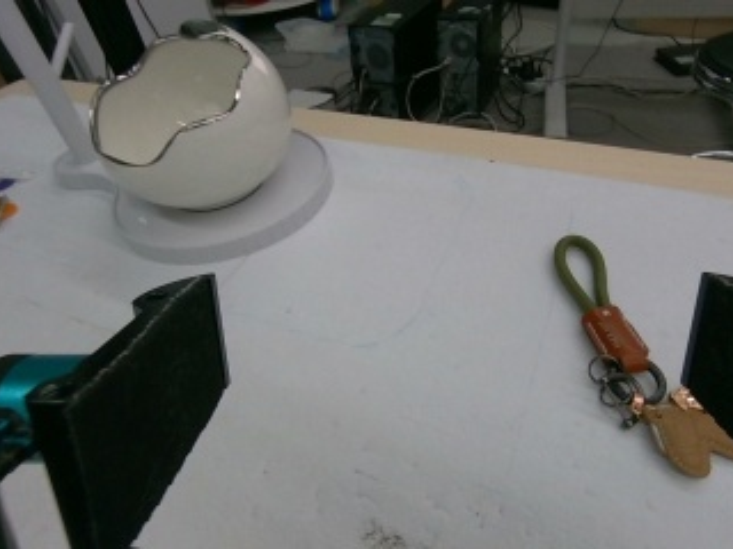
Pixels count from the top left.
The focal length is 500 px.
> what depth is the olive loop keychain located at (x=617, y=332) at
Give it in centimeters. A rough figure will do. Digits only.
25
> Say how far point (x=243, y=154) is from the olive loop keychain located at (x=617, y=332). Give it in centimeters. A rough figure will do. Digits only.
25
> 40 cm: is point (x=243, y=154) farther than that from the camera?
No
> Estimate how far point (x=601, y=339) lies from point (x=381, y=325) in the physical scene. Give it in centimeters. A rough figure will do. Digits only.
12
